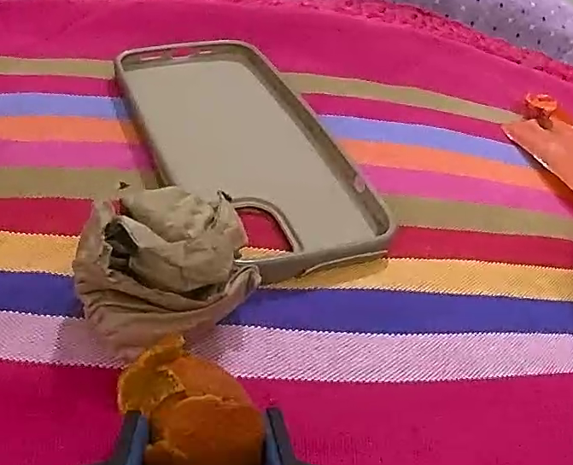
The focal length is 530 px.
Relative to the camera, is point (x=546, y=130) farther off than point (x=361, y=305)? Reply YES or NO. YES
Relative to the camera, is point (x=179, y=454) farther off than point (x=141, y=179)? Reply YES or NO. NO
Relative to the camera, is point (x=370, y=194) farther off than point (x=387, y=380)? Reply YES or NO. YES
What's the depth to point (x=305, y=218)? 190 millimetres
Give the 3D distance separating point (x=141, y=179) and point (x=361, y=305). 91 millimetres
Give an estimate of the distance between point (x=179, y=454) and point (x=387, y=380). 73 millimetres
